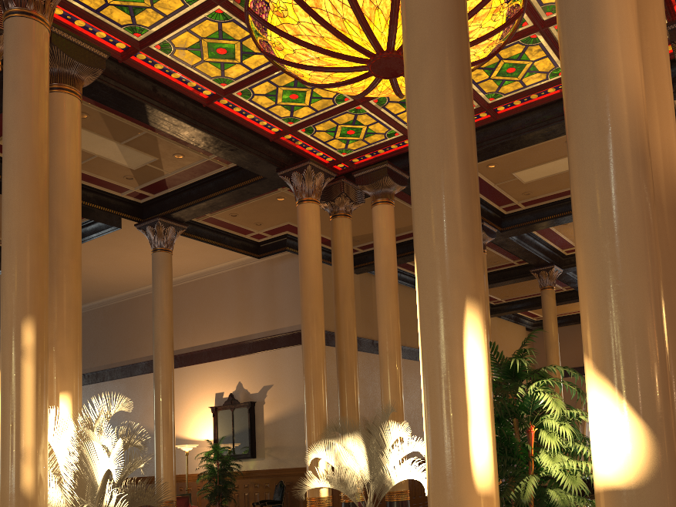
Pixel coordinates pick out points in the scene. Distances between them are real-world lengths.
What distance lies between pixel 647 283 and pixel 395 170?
8.20 m

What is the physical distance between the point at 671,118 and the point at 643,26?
1.73ft

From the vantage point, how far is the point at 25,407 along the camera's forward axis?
5429 millimetres

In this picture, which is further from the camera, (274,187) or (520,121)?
(274,187)

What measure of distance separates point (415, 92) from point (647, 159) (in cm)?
122

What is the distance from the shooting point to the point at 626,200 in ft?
9.23

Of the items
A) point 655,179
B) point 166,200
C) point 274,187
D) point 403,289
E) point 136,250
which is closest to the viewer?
point 655,179

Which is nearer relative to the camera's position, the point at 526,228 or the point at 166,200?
the point at 166,200

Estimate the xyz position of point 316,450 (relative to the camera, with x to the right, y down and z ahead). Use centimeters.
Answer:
(-29, 276, 923)

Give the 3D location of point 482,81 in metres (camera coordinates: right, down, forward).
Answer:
(1.86, -2.19, 9.15)

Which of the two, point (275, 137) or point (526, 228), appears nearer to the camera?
point (275, 137)

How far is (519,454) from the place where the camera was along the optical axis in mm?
3537

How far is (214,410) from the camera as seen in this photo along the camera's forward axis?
15726 mm

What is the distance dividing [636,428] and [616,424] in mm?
80

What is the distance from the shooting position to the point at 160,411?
11.6 m

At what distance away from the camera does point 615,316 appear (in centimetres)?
269

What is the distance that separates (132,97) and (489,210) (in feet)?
23.8

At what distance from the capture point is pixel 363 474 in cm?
933

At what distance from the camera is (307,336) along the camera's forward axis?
9.94 metres

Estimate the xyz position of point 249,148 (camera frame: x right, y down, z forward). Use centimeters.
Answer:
(-127, -146, 1023)

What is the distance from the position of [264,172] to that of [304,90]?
1.92 meters

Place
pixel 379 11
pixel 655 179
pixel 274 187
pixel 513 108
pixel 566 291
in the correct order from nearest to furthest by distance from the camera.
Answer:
pixel 655 179, pixel 379 11, pixel 513 108, pixel 274 187, pixel 566 291

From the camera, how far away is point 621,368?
2.63m
